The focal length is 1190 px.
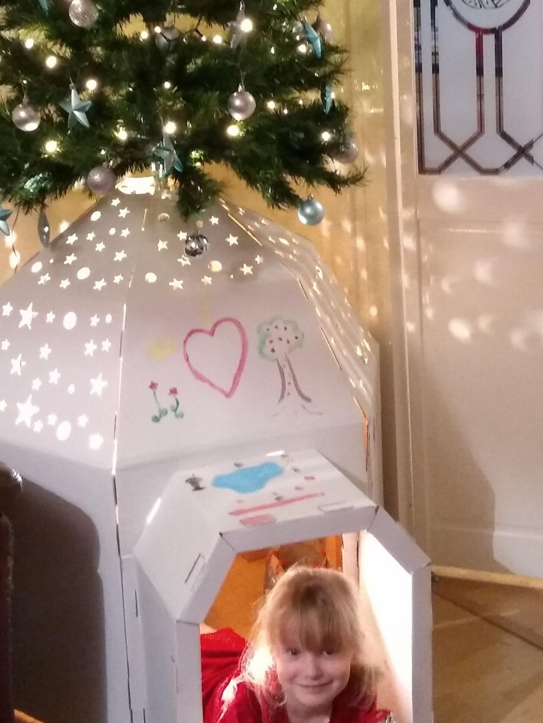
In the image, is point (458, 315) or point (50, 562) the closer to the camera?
point (50, 562)

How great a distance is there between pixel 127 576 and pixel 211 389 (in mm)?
386

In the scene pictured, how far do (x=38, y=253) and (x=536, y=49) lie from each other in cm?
125

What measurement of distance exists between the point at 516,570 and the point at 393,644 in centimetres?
82

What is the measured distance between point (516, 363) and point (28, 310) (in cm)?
118

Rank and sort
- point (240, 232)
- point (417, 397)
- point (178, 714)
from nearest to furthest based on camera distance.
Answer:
point (178, 714), point (240, 232), point (417, 397)

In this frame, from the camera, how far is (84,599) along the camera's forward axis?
2402 millimetres

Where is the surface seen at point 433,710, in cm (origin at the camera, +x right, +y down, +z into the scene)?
(32, 68, 250)

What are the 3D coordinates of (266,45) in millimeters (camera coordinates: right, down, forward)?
(-9, -606, 2241)

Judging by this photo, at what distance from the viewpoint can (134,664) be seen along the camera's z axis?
2380 millimetres

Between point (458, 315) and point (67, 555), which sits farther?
point (458, 315)

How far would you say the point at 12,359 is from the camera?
248cm

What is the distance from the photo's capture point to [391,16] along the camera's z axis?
272 cm

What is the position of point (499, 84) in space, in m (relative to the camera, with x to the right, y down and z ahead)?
(0.54, -0.66, 2.80)

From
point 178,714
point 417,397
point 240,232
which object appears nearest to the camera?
point 178,714

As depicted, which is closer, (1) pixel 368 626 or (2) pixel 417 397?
(1) pixel 368 626

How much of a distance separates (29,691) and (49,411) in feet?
1.99

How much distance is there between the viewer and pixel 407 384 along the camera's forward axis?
2.99 meters

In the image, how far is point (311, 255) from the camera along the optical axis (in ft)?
8.92

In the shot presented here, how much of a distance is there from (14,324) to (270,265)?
0.55m

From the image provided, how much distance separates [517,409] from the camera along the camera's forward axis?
9.72 ft

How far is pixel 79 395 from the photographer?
236 centimetres

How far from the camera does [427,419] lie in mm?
3021
